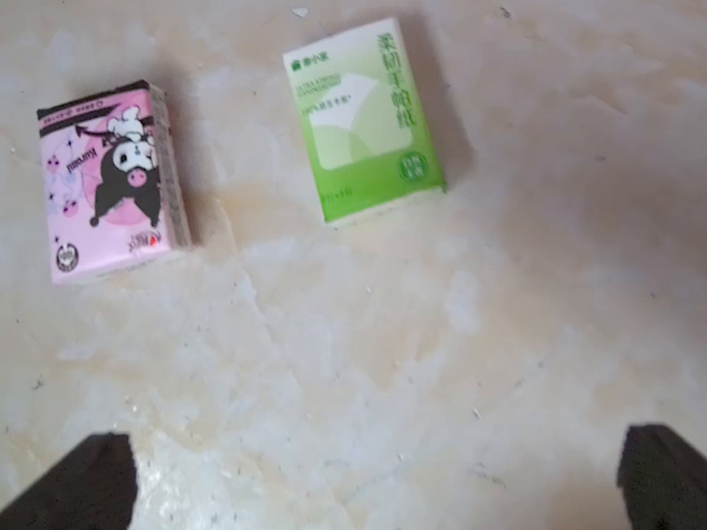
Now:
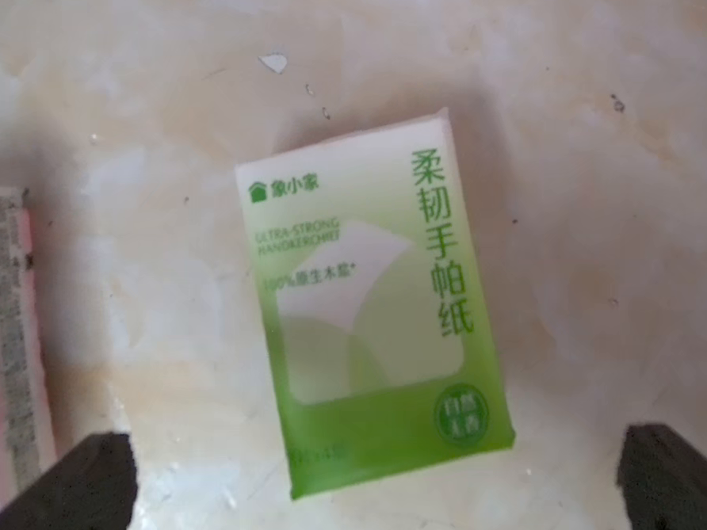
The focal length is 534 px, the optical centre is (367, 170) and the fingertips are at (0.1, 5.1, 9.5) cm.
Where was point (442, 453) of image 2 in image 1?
[405, 188]
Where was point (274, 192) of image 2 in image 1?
[304, 64]
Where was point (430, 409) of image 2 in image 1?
[395, 164]
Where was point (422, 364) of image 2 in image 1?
[389, 143]
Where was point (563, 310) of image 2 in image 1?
[480, 133]
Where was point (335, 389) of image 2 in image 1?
[344, 159]
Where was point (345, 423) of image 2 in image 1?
[351, 176]
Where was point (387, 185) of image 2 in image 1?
[364, 53]
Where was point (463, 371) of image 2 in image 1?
[412, 145]
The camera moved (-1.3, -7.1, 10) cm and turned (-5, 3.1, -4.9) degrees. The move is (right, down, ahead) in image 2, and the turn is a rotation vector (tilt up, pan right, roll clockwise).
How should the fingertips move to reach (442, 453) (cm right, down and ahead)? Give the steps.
In image 1: (405, 188)
Lens distortion: small
With the camera's turn undone = (405, 188) rotated by (5, -3.1, 4.9) degrees = (376, 143)
Disparity in y = 143 - 453 = -310 px
Pixels from centre = 143 - 170 = -27 px
Depth = (focal length * move down - pixels from centre * move ahead) / disparity = (534 * (-7.1) - (-27) * 10) / (-310) = (-3791.4 - (-270)) / (-310) = -3521.4 / (-310) = 11.4 cm
Right of the camera ~ 1.6 cm
Down from the camera ~ 5.6 cm
From the fingertips = (right, down, depth) - fingertips = (1.6, 5.6, 11.4) - (0.1, 5.1, 9.5) = (1.5, 0.5, 1.9) cm
Between the fingers? maybe
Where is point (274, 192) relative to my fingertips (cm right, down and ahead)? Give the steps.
In image 1: (304, 64)
Lens distortion: small
With the camera's turn undone = (304, 64) rotated by (5, -3.1, 4.9) degrees = (284, 7)
Disparity in y = 7 - 192 = -185 px
Pixels from centre = 7 - 170 = -163 px
Depth = (focal length * move down - pixels from centre * move ahead) / disparity = (534 * (-7.1) - (-163) * 10) / (-185) = (-3791.4 - (-1630)) / (-185) = -2161.4 / (-185) = 11.7 cm
Right of the camera = (x - centre x) * depth / focal length = (274 - 367) * 11.7 / 534 = -2.0 cm
Down from the camera = (y - centre y) * depth / focal length = (192 - 170) * 11.7 / 534 = 0.5 cm
From the fingertips = (right, down, depth) - fingertips = (-2.0, 0.5, 11.7) - (0.1, 5.1, 9.5) = (-2.1, -4.6, 2.2) cm
Between the fingers? no
